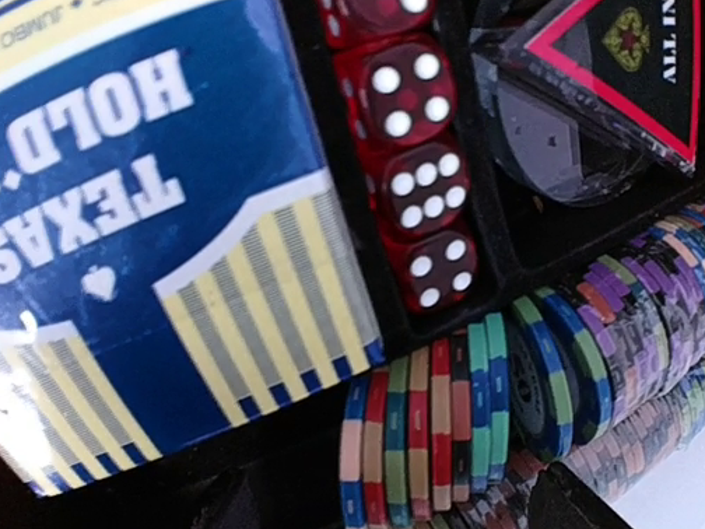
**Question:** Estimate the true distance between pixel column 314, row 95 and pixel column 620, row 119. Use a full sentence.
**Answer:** The actual distance between pixel column 314, row 95 and pixel column 620, row 119 is close to 5.8 cm.

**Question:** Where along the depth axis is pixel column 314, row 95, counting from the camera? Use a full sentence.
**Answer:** By my estimate, pixel column 314, row 95 is 6.5 cm from the camera.

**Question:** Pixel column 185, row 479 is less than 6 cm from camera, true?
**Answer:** No

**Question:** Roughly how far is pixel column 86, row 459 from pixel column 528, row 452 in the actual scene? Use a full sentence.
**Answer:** Pixel column 86, row 459 and pixel column 528, row 452 sit about 9.5 cm from each other.

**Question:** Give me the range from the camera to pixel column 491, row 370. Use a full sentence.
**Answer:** The camera is separated from pixel column 491, row 370 by 8.0 cm.

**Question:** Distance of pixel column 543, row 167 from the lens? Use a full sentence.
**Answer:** By my estimate, pixel column 543, row 167 is 8.7 cm from the camera.

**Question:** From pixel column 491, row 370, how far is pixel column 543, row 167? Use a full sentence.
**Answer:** Measured point to point, pixel column 491, row 370 and pixel column 543, row 167 are 4.1 cm apart.

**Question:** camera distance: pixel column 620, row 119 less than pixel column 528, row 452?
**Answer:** Yes

